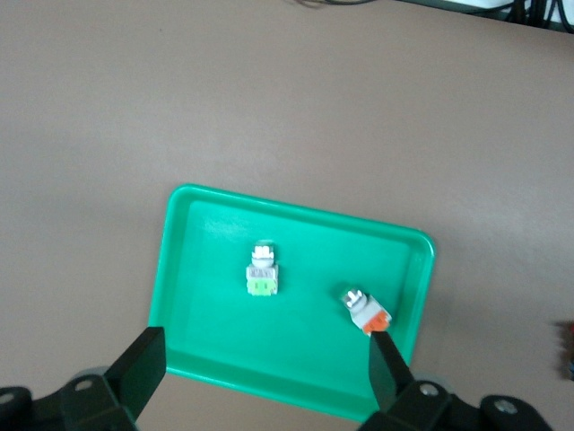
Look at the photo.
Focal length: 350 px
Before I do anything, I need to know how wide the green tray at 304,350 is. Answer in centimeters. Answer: Around 33.8 centimeters across.
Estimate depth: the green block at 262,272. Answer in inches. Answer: I'd say 16.9 inches.
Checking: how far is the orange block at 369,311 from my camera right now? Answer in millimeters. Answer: Close to 423 millimeters.
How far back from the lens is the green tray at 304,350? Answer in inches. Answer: Depth: 18.3 inches.
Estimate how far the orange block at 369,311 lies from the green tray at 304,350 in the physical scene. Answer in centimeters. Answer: Approximately 10.8 centimeters.
